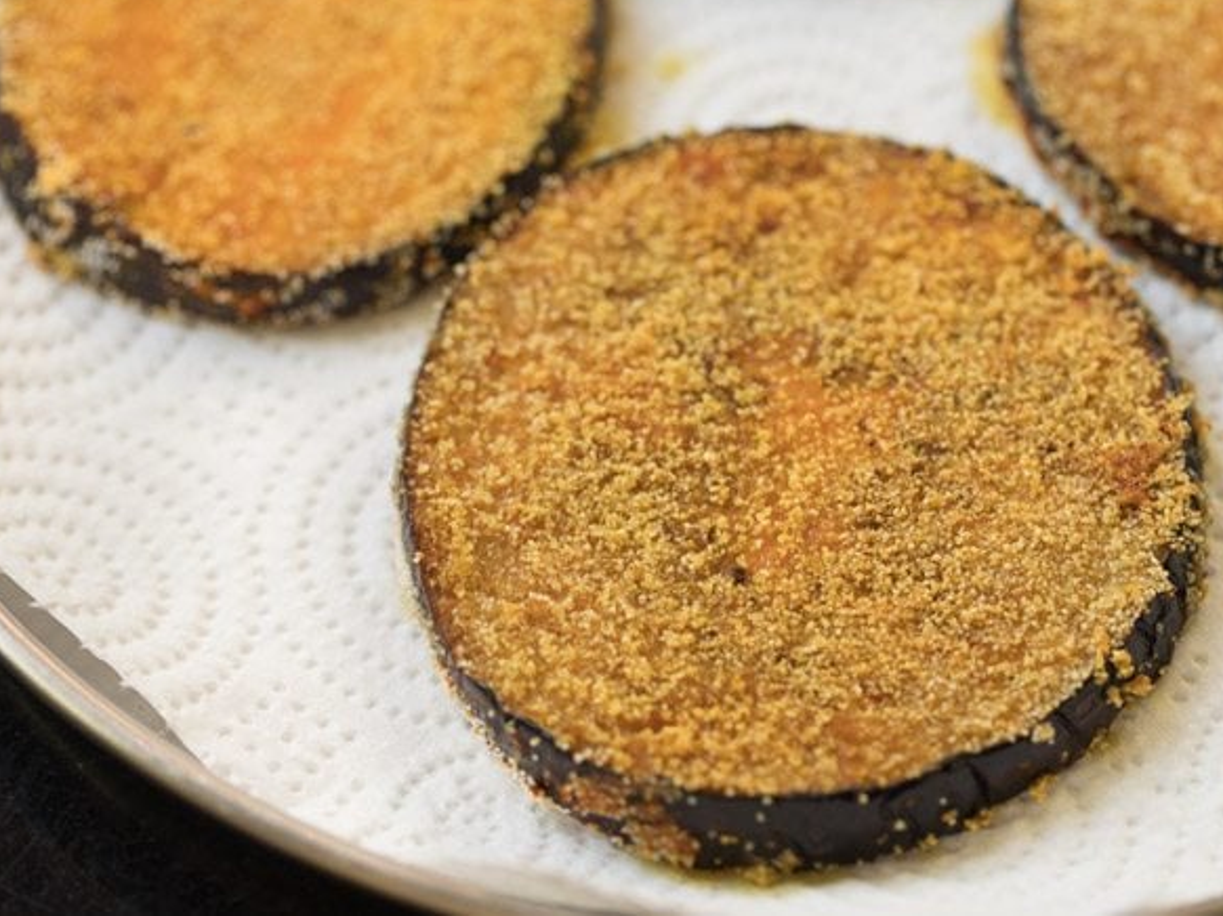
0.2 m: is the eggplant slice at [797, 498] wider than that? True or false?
false
